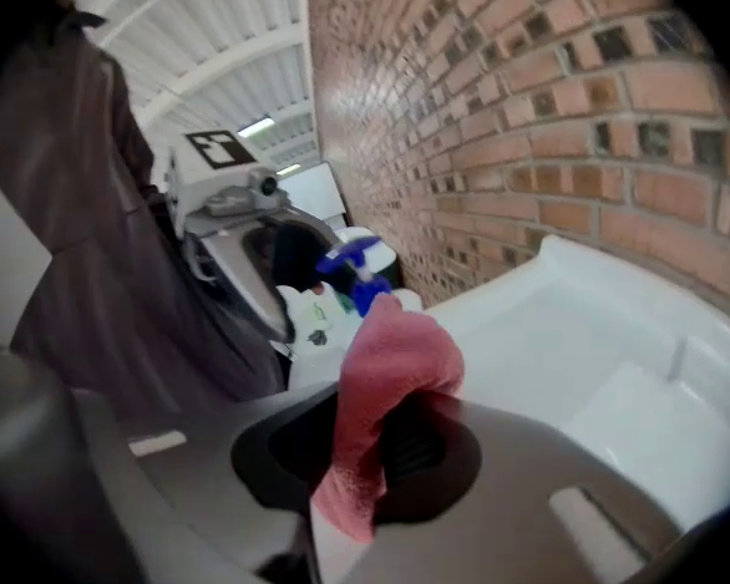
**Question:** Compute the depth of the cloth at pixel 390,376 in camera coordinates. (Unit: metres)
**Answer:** The range from the camera to the cloth at pixel 390,376 is 0.073 metres.

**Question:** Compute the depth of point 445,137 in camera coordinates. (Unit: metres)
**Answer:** The range from the camera to point 445,137 is 0.418 metres.

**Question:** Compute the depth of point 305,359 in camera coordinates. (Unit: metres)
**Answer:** The range from the camera to point 305,359 is 0.255 metres.

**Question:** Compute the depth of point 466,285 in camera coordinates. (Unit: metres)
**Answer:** The range from the camera to point 466,285 is 0.656 metres.

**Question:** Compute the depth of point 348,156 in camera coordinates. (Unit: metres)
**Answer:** The range from the camera to point 348,156 is 1.580 metres.

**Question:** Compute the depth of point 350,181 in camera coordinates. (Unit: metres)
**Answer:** The range from the camera to point 350,181 is 2.004 metres.

